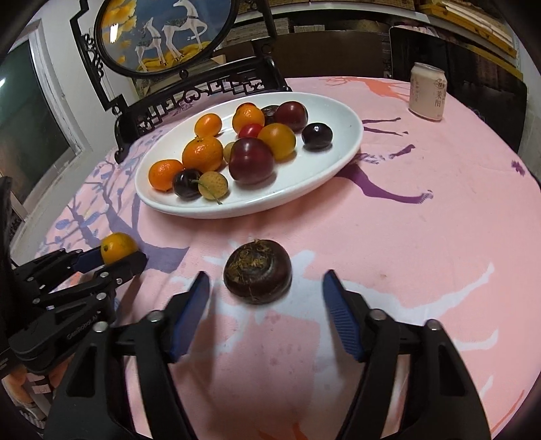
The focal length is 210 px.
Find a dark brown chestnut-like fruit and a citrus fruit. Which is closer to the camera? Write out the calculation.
Dark brown chestnut-like fruit: pixel (258, 272), depth ~ 11.1 cm
Citrus fruit: pixel (162, 173), depth ~ 18.2 cm
Depths: 11.1 < 18.2
Closer to the camera: dark brown chestnut-like fruit
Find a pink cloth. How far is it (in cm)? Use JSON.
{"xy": [429, 225], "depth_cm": 12.4}
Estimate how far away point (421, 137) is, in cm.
19.6
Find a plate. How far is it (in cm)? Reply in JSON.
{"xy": [262, 199], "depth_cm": 12.5}
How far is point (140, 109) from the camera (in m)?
0.350
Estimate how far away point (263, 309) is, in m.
0.118
